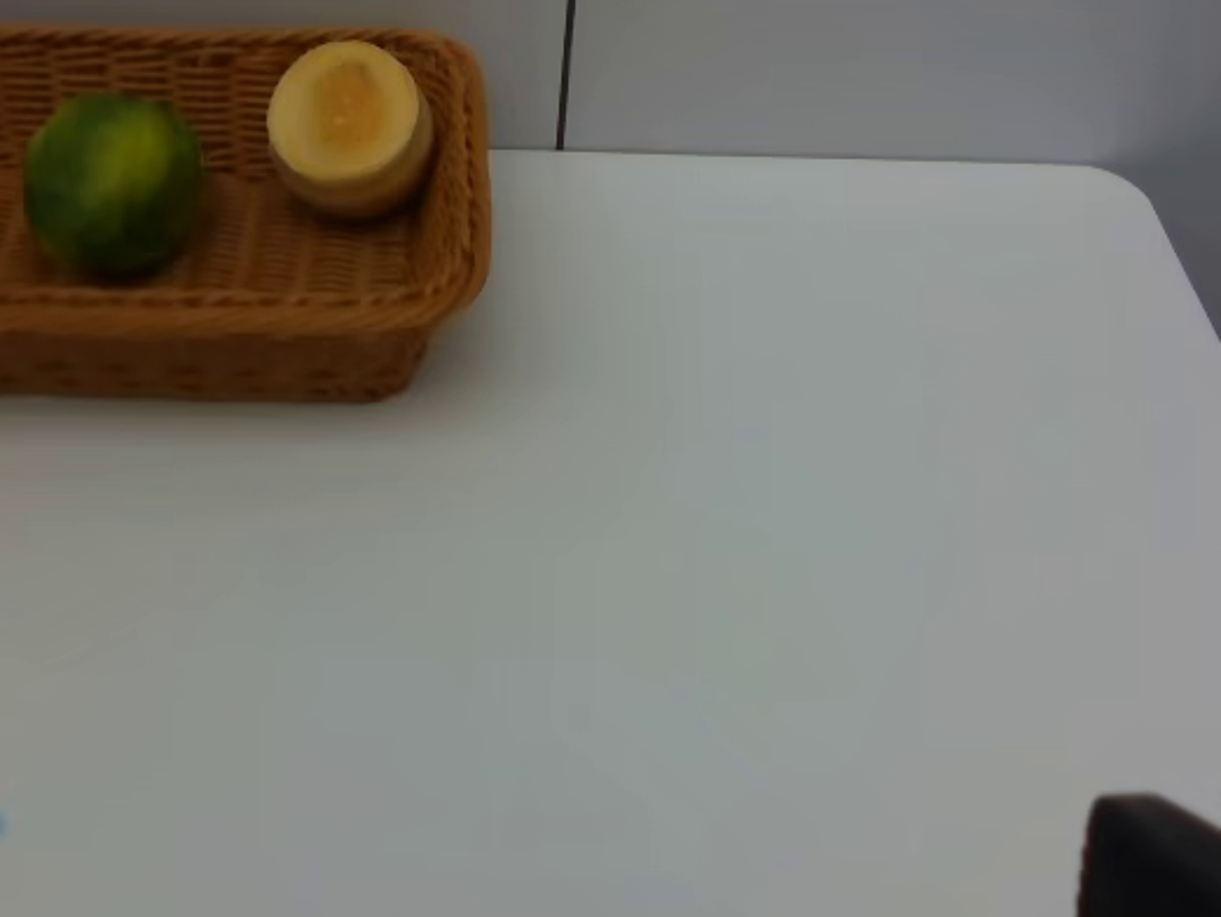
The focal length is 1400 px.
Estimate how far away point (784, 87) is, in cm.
62.5
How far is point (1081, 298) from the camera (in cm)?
58.3
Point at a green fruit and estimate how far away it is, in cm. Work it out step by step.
Position in the image: (115, 162)
Endpoints: (114, 94), (114, 277)
Size in the image = 277 − 94 = 183 px
Real size ≈ 7.0 cm
Depth = focal length × real size / size in the image = 1400 × 7.0 / 183 = 53.6 cm
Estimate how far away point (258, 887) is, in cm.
40.0
